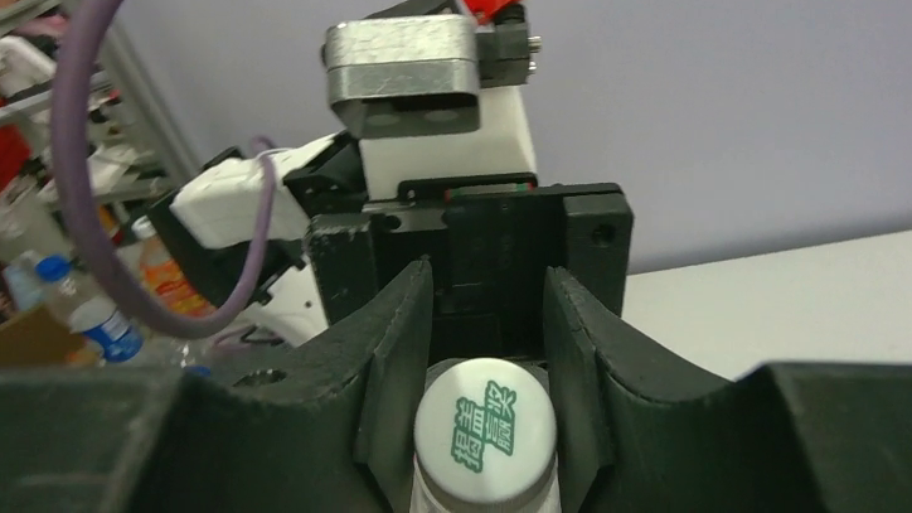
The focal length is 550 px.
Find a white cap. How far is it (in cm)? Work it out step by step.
Pixel: (485, 430)
Opposite edges: (415, 431), (556, 431)
Apparent size = 556 − 415 = 141 px
Actual size ≈ 2.8 cm
Distance = focal length × actual size ÷ apparent size = 550 × 2.8 ÷ 141 = 10.9 cm
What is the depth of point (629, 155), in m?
0.718
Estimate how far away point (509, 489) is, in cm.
10.1
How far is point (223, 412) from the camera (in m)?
0.042
